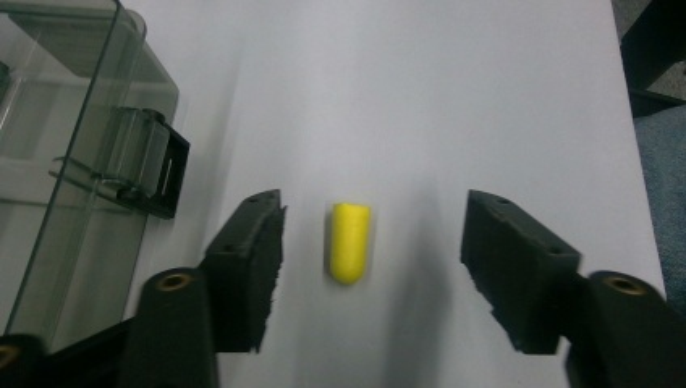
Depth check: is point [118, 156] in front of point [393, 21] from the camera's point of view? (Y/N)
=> Y.
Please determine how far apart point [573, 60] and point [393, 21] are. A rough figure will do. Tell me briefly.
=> approx 3 inches
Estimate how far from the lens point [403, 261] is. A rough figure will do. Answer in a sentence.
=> The depth is 5 inches.
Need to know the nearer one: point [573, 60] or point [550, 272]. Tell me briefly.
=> Looks like point [550, 272].
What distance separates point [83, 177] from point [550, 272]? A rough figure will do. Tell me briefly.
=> approx 4 inches
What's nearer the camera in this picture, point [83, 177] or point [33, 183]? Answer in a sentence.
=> That's point [83, 177].
